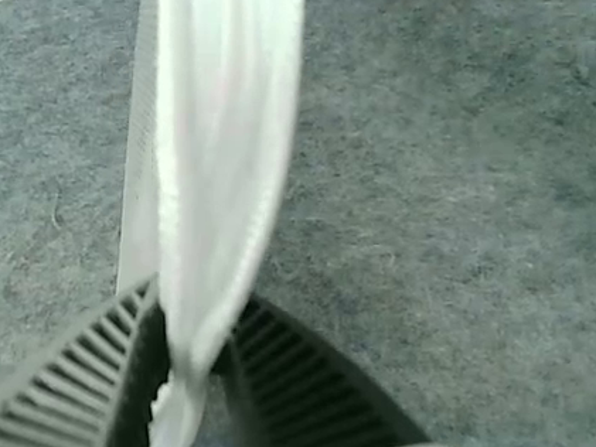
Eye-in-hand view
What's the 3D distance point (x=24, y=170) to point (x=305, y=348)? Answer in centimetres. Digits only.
20.9
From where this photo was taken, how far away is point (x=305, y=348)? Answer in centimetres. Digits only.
10.3
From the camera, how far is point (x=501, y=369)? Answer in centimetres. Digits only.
24.4
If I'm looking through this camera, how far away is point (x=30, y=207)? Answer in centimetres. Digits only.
26.2
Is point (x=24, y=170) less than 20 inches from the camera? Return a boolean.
true
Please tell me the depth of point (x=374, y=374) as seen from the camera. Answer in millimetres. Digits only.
242
